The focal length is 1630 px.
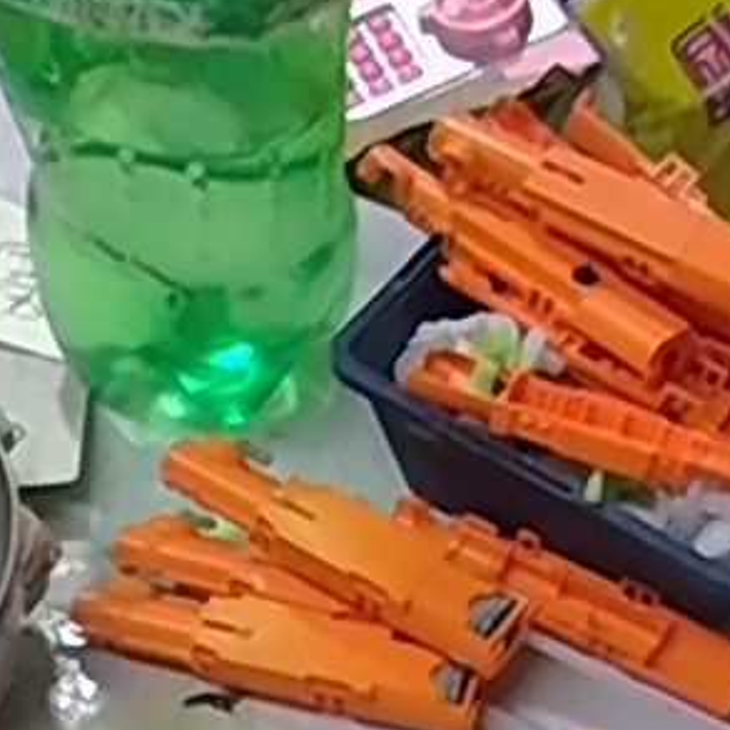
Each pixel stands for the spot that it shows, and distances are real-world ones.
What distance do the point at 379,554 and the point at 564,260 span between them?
0.331 feet

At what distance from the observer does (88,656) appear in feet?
1.529

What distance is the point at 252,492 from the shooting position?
0.470 metres

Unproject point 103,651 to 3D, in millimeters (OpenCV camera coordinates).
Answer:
(-76, 83, 467)

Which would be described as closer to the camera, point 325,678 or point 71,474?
point 325,678

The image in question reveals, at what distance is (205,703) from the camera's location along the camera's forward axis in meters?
0.457

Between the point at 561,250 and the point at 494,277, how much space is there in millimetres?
21

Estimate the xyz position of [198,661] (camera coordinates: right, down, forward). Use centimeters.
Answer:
(-4.7, 8.4, 45.5)

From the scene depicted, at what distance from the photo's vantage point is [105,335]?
517mm

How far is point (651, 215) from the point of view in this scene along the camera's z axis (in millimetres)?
460

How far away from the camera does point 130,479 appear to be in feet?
1.705

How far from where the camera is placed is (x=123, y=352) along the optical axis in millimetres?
517

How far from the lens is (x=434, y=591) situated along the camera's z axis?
1.436 feet

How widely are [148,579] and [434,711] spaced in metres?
0.097

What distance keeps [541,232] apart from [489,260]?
17mm

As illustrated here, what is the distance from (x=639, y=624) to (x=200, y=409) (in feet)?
0.527

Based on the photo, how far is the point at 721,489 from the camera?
0.440 metres

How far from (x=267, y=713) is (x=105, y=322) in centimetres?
13.7

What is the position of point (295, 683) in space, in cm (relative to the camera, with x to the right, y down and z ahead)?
(-1.9, 8.8, 44.4)
